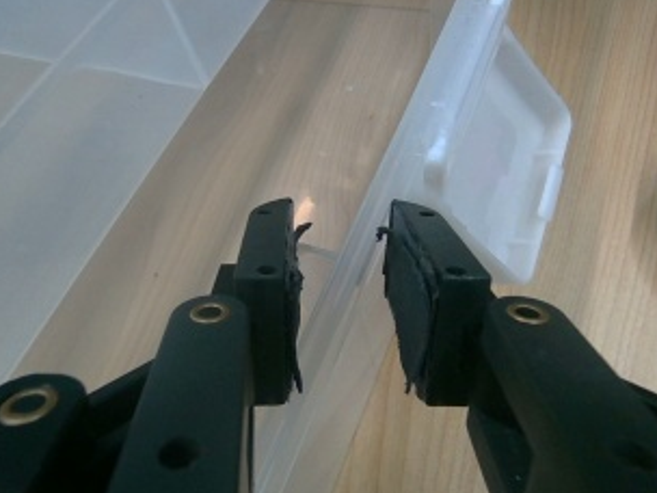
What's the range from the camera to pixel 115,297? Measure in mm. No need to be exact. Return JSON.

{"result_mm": 223}

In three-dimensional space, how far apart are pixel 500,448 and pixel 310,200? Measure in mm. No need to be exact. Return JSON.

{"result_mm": 171}

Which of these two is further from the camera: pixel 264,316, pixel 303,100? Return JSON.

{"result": "pixel 303,100"}

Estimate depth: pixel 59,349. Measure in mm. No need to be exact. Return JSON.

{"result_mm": 215}

